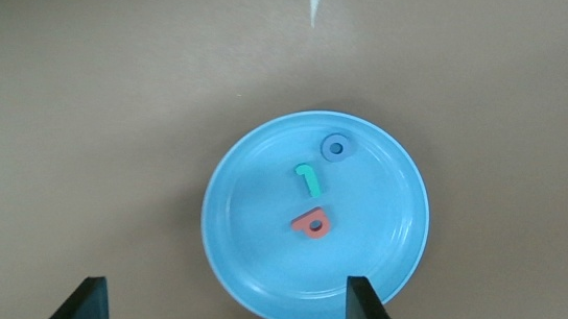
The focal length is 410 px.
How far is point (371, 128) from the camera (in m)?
0.340
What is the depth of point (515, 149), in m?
0.367
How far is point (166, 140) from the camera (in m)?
0.363
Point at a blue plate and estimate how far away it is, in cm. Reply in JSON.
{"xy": [316, 203], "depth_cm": 36.6}
